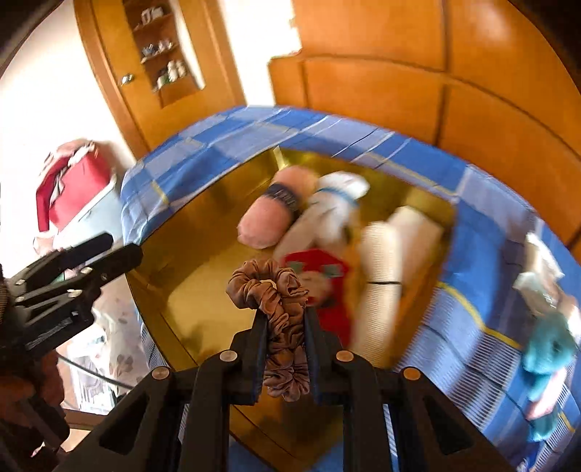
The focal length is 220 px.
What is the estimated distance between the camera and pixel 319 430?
0.435 feet

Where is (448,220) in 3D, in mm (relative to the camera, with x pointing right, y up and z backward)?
(172, 35, -189)

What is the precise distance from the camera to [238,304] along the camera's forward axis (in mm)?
121

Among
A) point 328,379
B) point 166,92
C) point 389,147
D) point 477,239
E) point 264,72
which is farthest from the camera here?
point 166,92

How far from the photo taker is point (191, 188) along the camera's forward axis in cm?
36.9

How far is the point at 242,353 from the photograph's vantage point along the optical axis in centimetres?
8.2

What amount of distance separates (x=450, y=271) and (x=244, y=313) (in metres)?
0.219

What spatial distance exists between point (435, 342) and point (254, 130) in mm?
554

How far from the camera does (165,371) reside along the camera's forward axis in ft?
0.211

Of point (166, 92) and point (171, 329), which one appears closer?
point (171, 329)

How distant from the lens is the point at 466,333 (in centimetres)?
15.1

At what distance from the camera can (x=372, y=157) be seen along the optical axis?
1.081 ft

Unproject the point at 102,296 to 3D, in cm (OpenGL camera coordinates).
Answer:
(-67.4, -15.7, -60.6)

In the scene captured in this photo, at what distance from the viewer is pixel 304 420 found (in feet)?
0.462

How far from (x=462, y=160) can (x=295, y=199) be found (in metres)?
0.333

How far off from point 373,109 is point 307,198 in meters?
0.352

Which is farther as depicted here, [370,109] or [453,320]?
[370,109]

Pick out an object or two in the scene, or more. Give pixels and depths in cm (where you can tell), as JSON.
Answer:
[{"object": "teal plush toy", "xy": [548, 348]}, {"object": "red sock", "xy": [316, 268], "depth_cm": 17.3}, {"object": "brown scrunchie", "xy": [268, 290], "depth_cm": 11.5}]
